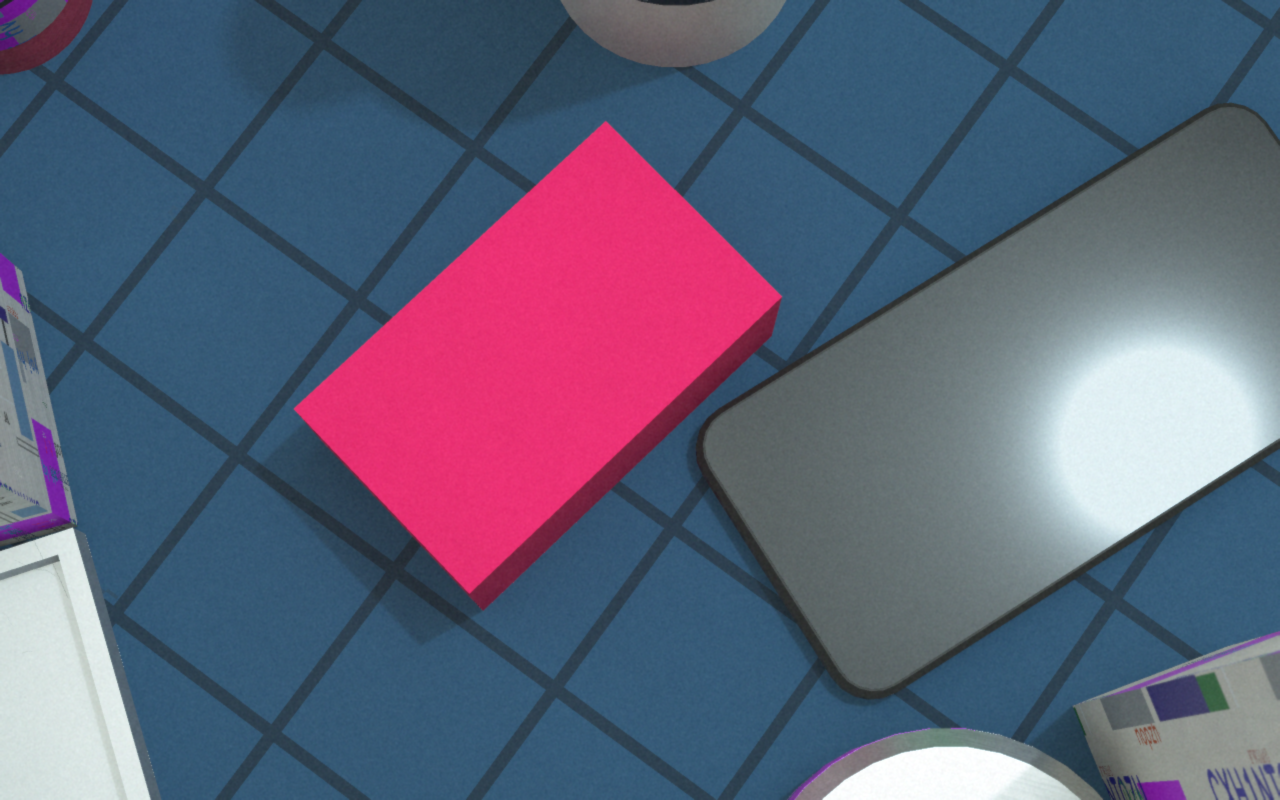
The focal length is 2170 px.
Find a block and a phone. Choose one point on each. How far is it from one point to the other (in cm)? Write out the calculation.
Block: pixel (543, 364), depth ≈ 46.1 cm
Phone: pixel (1018, 409), depth ≈ 49.0 cm
Difference across the image ≈ 10.6 cm
Depth difference = 49.0 − 46.1 = 2.9 cm
Straight-line distance = √(difference across the image² + depth difference²) = √(10.6² + 2.9²) = 11.0 cm
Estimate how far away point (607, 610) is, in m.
0.490
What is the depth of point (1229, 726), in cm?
36.8
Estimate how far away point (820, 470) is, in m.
0.488
